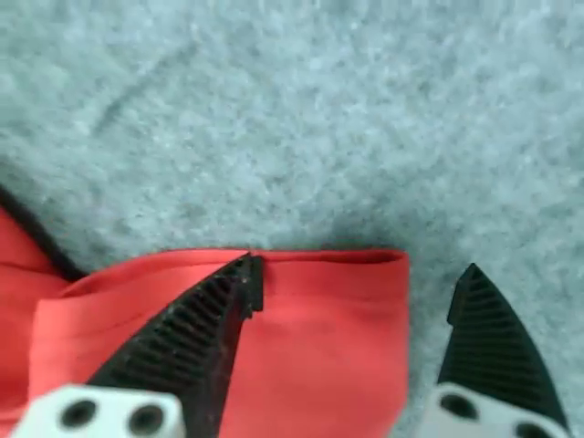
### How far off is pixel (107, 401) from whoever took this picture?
About 7.4 cm

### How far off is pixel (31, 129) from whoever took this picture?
About 11.4 cm

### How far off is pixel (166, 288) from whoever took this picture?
About 13.0 cm

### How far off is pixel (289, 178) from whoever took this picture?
About 11.4 cm

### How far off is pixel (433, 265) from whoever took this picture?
About 12.4 cm

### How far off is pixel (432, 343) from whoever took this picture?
About 14.0 cm

